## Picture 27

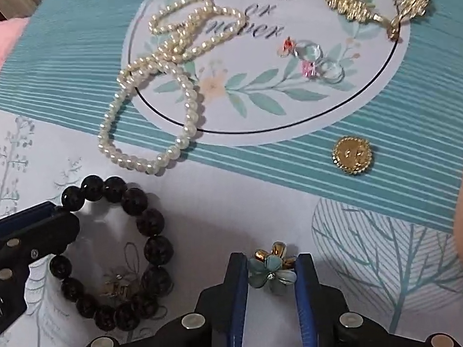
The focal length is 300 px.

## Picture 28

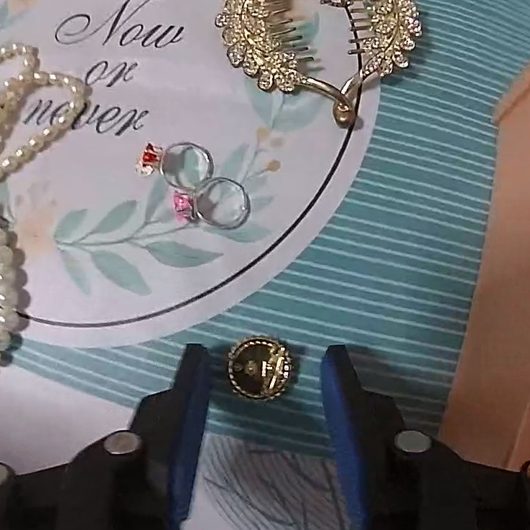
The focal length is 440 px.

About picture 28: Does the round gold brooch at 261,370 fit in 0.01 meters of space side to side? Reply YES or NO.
NO

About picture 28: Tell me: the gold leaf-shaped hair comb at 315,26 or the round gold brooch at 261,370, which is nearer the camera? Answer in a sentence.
It looks like the round gold brooch is nearer.

